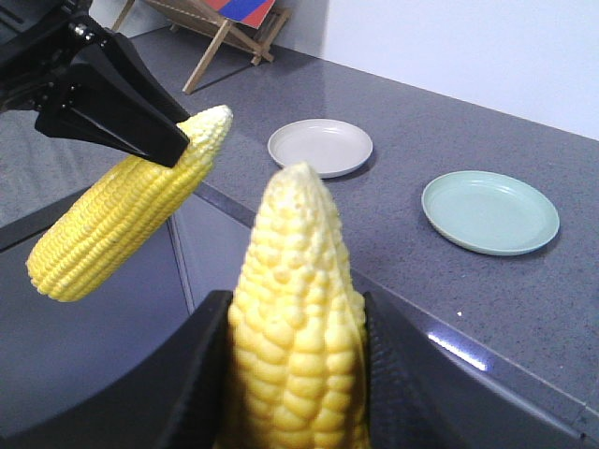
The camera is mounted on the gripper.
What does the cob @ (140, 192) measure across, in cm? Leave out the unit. 4.9
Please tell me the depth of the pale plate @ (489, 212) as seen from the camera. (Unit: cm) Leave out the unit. 76.6
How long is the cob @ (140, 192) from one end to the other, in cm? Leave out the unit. 17.5
